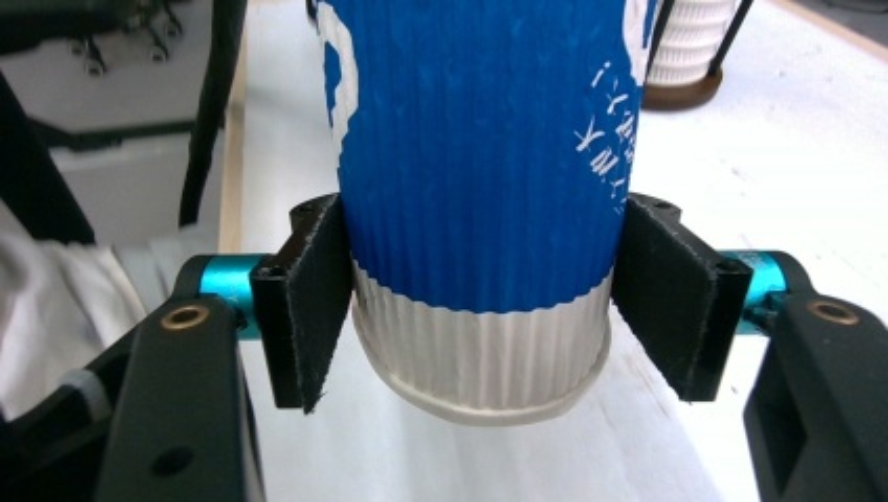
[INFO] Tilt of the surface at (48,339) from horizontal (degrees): 75
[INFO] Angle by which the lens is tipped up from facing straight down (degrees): 41
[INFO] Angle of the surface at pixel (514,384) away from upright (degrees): 26
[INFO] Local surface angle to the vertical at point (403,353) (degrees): 19
